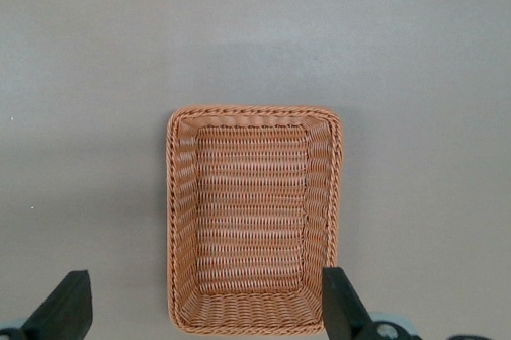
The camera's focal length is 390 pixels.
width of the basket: 24.2 centimetres
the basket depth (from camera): 60.5 centimetres
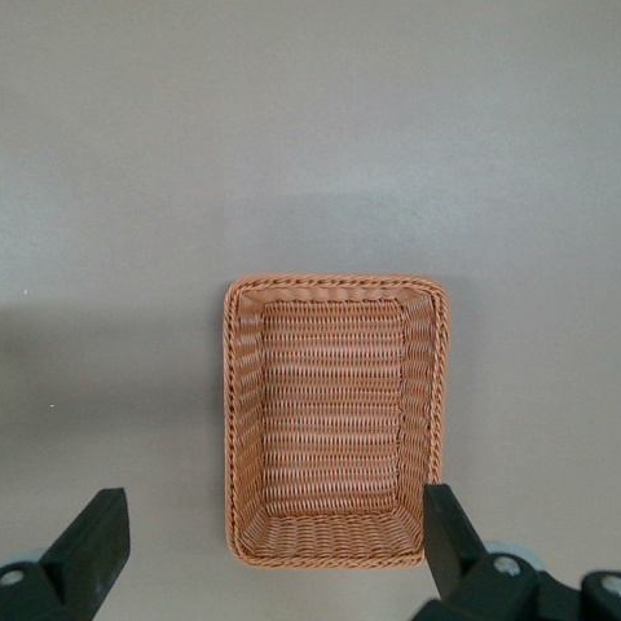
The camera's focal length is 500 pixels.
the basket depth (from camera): 60.4 centimetres
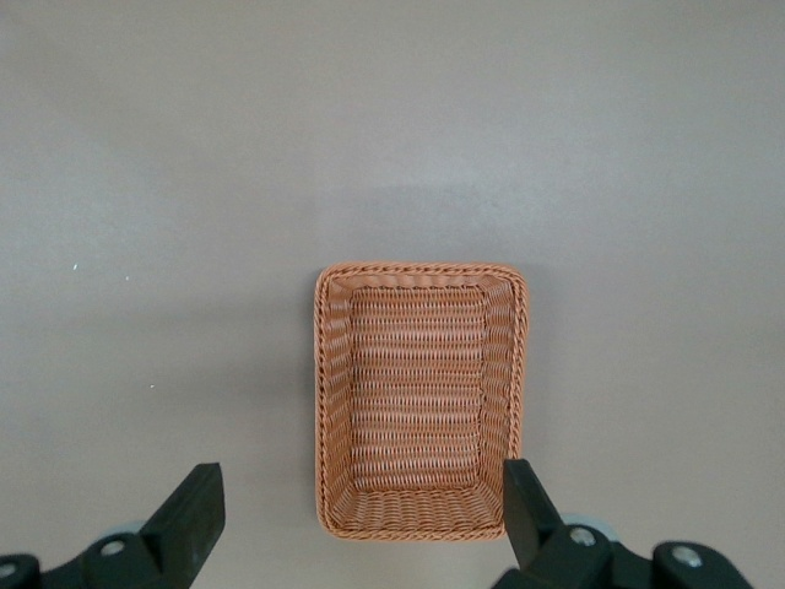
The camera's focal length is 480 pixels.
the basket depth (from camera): 60.5 centimetres
